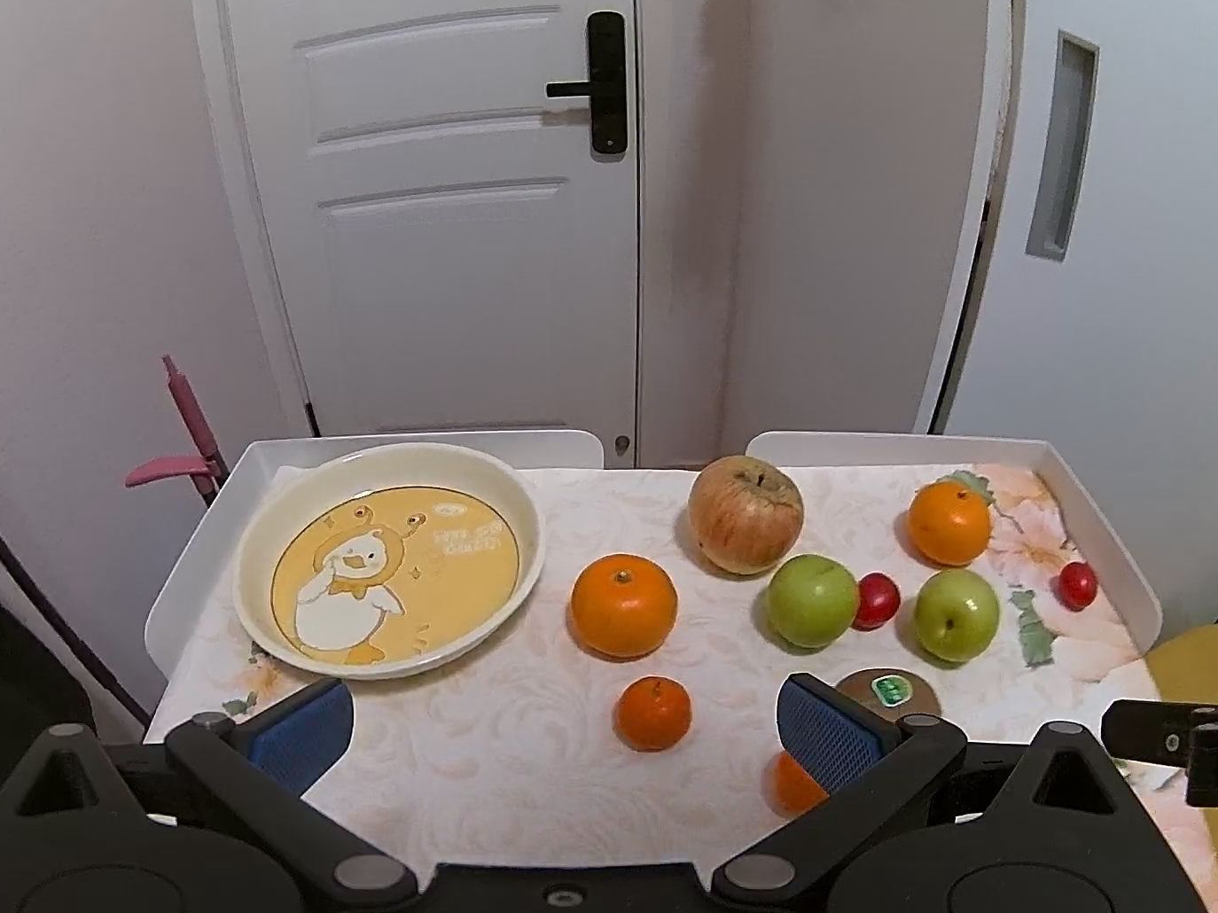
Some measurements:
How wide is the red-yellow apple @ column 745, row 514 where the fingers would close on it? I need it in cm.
I'd put it at 6.9 cm.
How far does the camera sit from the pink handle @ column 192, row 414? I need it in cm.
The pink handle @ column 192, row 414 sits about 56.2 cm away.
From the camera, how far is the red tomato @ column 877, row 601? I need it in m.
Close to 0.360 m.
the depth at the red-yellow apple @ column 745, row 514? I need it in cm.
36.9 cm or so.
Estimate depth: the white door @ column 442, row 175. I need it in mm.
1113 mm.
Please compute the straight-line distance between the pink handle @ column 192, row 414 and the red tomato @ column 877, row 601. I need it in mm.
I'd say 603 mm.
